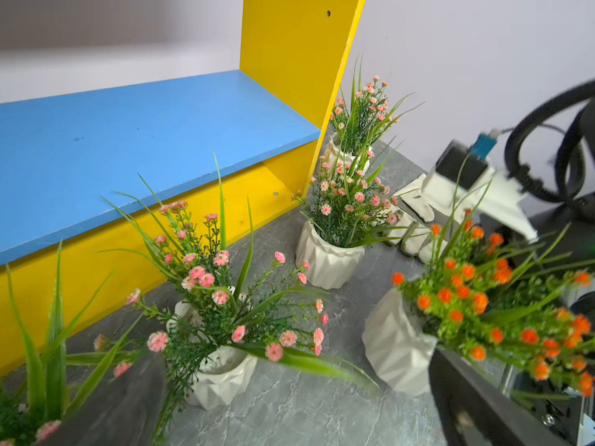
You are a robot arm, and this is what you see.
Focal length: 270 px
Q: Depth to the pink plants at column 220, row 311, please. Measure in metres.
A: 0.209 m
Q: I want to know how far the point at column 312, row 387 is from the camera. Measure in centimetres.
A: 31.7 cm
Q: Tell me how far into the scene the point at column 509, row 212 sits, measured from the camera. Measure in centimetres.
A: 21.9 cm
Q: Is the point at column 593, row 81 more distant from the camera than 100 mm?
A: yes
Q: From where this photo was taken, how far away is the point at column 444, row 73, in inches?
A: 24.3 in
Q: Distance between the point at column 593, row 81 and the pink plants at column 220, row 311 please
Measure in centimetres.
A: 26.4 cm
